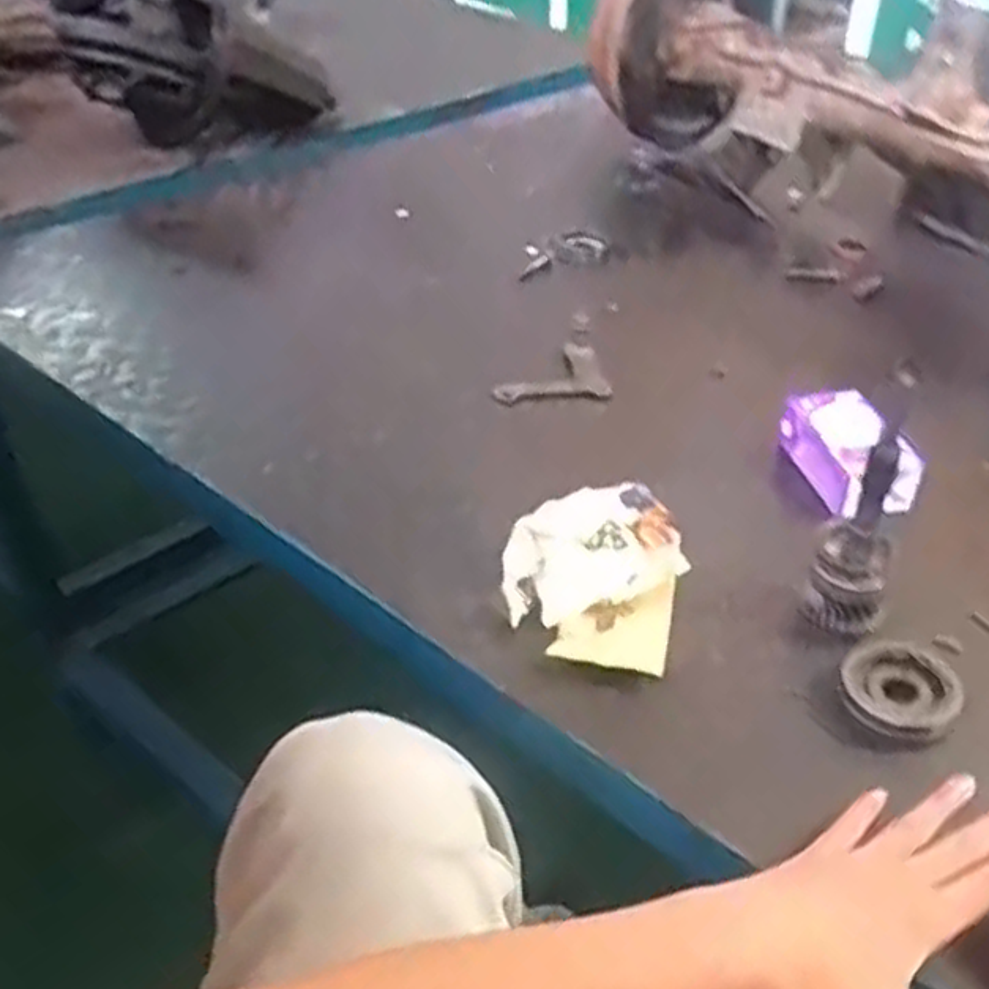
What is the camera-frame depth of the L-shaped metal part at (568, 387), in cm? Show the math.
Edges: (491, 391), (611, 385)
Physical size across the line of sight ~ 9.9 cm
Apparent size = sqrt((611 - 491)**2 + (391 - 385)**2) = 120 px
Focal length ~ 1090 px
Depth = focal length * physical size / apparent size = 1090 * 9.9 / 120 = 89.9 cm
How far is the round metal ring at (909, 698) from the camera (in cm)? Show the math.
Edges: (838, 691), (964, 691)
Physical size across the line of sight ~ 7.4 cm
Apparent size = 964 - 838 = 126 px
Depth = focal length * physical size / apparent size = 1090 * 7.4 / 126 = 64.0 cm
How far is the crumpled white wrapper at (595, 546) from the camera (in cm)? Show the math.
Edges: (500, 583), (671, 519)
Physical size across the line of sight ~ 11.6 cm
Apparent size = sqrt((671 - 500)**2 + (583 - 519)**2) = 183 px
Depth = focal length * physical size / apparent size = 1090 * 11.6 / 183 = 69.1 cm
